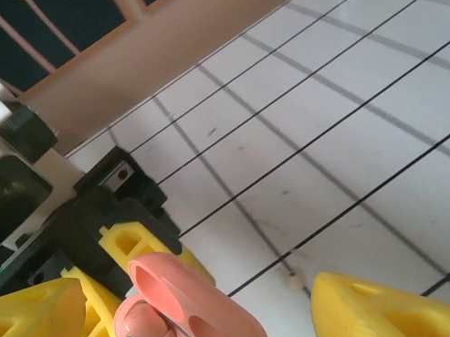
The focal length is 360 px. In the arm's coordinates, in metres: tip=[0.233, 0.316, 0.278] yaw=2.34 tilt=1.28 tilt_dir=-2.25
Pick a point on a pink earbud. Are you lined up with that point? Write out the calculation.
Pink earbud: pixel (146, 334)
Where the gripper would land if lowered straight down: (222, 321)
Error right in the image ≈ -0.029 m
Error up in the image ≈ 0.003 m
Image right, in the arm's axes = (cos(yaw), sin(yaw)) = (cos(2.34), sin(2.34)) = (-0.696, 0.718)
Image up, in the arm's axes = (-sin(yaw), cos(yaw)) = (-0.718, -0.696)
Move = error right × image right + error up × image up = -0.029 × (-0.696, 0.718) + 0.003 × (-0.718, -0.696) = (0.018, -0.023) m
New position = tip + move = (0.233, 0.316) + (0.018, -0.023) = (0.251, 0.293) m
Length of the move = √(0.018² + (-0.023)²) = 0.029 m
Lined up (within 0.02 m)? 0.029 ≥ 0.02, so no
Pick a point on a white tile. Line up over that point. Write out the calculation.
White tile: pixel (225, 243)
Where the gripper would land if lowered straight down: (222, 321)
Error right in the image ≈ -0.066 m
Error up in the image ≈ 0.182 m
Image right, in the arm's axes = (cos(yaw), sin(yaw)) = (cos(2.34), sin(2.34)) = (-0.696, 0.718)
Image up, in the arm's axes = (-sin(yaw), cos(yaw)) = (-0.718, -0.696)
Move = error right × image right + error up × image up = -0.066 × (-0.696, 0.718) + 0.182 × (-0.718, -0.696) = (-0.085, -0.174) m
New position = tip + move = (0.233, 0.316) + (-0.085, -0.174) = (0.148, 0.142) m
Length of the move = √((-0.085)² + (-0.174)²) = 0.194 m
Lined up already (within 0.02 m)? 0.194 ≥ 0.02, so no
